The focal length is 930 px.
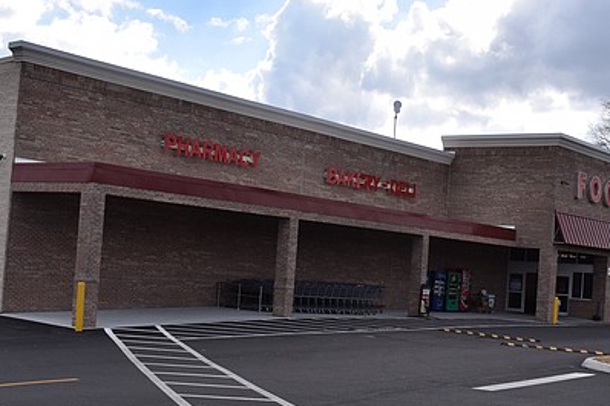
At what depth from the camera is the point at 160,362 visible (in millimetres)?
17474

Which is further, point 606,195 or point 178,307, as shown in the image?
point 606,195

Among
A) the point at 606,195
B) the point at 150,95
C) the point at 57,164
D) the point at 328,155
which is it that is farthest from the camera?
the point at 606,195

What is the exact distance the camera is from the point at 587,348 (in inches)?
1005

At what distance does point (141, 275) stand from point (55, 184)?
541cm

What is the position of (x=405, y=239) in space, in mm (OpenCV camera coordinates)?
(4133, 1514, 38147)

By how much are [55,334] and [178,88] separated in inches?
395

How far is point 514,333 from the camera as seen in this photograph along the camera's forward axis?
30230 mm

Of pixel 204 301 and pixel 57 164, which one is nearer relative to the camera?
pixel 57 164

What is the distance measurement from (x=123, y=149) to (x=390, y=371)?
1306 cm

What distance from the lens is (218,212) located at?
100ft

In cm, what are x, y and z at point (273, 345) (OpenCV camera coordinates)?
(-72, 329, 2149)

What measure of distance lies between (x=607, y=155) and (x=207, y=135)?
20.7m

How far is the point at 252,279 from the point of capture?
1229 inches

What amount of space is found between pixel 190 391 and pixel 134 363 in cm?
348

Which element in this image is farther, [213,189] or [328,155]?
[328,155]

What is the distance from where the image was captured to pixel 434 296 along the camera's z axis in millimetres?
38904

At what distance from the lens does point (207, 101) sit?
29.9 m

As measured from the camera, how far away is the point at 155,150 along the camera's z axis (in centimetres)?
2852

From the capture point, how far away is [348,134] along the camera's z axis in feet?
116

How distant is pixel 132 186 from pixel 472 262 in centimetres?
2138

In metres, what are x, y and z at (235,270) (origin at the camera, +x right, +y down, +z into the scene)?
(-2.33, 2.28, 31.52)

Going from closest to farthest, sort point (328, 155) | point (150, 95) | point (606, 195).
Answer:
1. point (150, 95)
2. point (328, 155)
3. point (606, 195)
